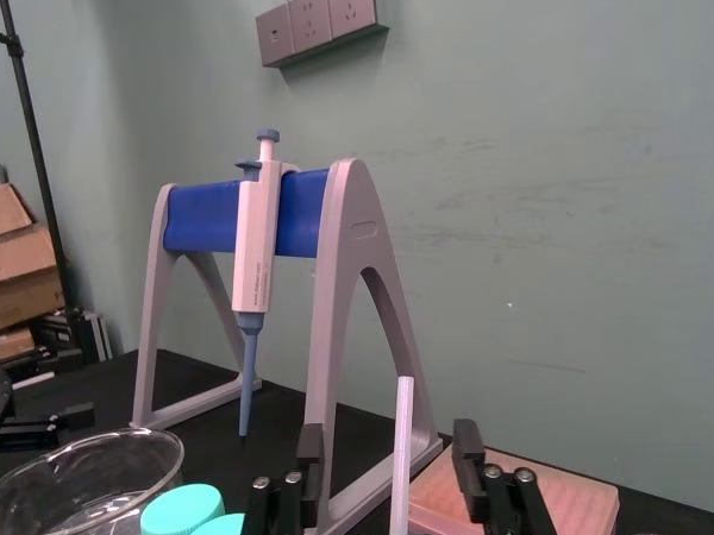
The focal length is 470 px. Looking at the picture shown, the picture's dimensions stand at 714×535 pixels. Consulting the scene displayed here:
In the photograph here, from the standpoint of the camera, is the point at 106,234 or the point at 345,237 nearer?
the point at 345,237

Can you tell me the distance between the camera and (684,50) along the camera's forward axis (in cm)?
51.1

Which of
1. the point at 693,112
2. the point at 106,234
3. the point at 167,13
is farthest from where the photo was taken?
the point at 106,234

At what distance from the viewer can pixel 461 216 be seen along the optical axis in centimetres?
71.7

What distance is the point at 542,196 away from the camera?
2.087ft

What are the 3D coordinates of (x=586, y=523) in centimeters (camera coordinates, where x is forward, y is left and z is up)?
(27.0, -13.5, -15.2)

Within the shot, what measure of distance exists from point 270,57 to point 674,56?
625mm

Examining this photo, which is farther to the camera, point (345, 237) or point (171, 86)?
point (171, 86)

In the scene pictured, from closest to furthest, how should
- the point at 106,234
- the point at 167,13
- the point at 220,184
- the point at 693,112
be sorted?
the point at 220,184
the point at 693,112
the point at 167,13
the point at 106,234

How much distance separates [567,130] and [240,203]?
1.469ft

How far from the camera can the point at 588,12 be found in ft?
1.84

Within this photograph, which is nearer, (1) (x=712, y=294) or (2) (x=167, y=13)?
(1) (x=712, y=294)

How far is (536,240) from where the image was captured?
65.3 centimetres

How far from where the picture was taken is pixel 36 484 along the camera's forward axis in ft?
0.86

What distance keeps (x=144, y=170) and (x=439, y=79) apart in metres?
0.91

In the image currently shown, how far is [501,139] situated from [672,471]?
497 millimetres

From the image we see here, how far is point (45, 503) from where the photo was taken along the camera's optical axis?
0.26 meters

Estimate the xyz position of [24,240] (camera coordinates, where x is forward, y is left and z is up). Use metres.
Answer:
(1.574, 1.118, 0.090)

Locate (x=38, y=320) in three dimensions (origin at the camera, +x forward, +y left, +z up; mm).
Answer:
(1638, 1117, -186)

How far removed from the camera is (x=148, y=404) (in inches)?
20.62

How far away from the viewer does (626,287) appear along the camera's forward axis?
1.941 ft

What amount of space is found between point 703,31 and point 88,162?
155.7 centimetres

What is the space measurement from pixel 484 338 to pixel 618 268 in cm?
22.2
